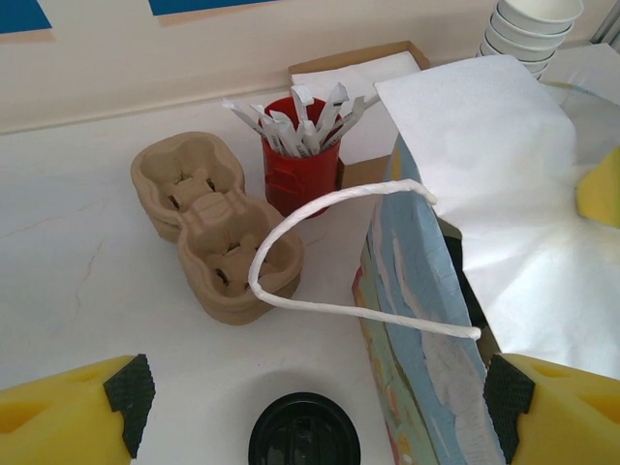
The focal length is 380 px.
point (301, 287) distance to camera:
0.436 metres
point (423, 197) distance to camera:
0.185 metres
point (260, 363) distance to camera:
0.390 metres
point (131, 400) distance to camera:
0.085 metres
